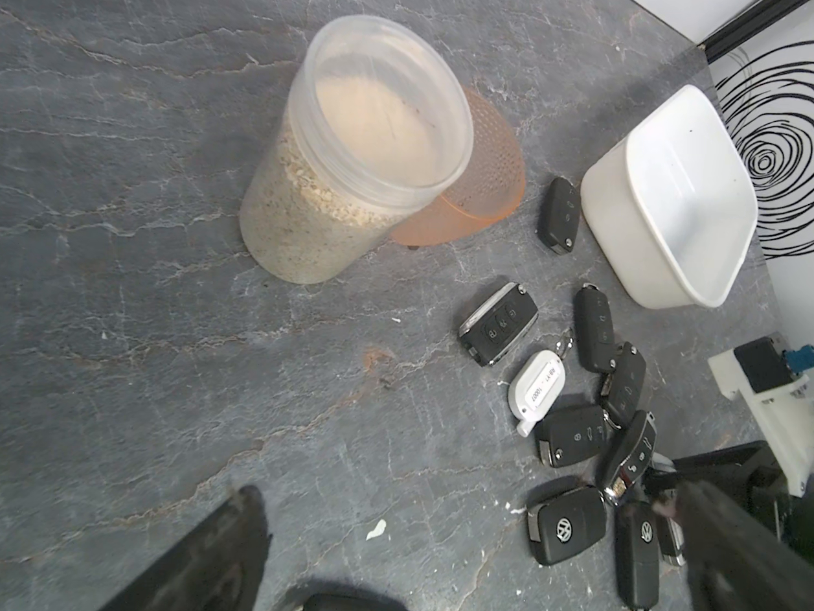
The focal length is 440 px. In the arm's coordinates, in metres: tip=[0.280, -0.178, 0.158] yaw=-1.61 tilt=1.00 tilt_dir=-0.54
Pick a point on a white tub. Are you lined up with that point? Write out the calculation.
White tub: pixel (613, 228)
Going straight down, the gripper lands at: (279, 466)
Offset right in the picture ~ 0.244 m
Offset up in the picture ~ 0.170 m
Picture right, in the arm's axes = (cos(yaw), sin(yaw)) = (cos(-1.61), sin(-1.61)) = (-0.039, -0.999)
Picture up, in the arm's axes = (-sin(yaw), cos(yaw)) = (0.999, -0.039)
Move = offset right * picture right + offset up * picture up = 0.244 * (-0.039, -0.999) + 0.170 * (0.999, -0.039) = (0.160, -0.250) m
Target = tip + move = (0.280, -0.178) + (0.160, -0.250) = (0.440, -0.428) m
Length of the move = sqrt(0.160**2 + (-0.250)**2) = 0.297 m
Lined up (within 0.02 m)? 0.297 >= 0.02, so no
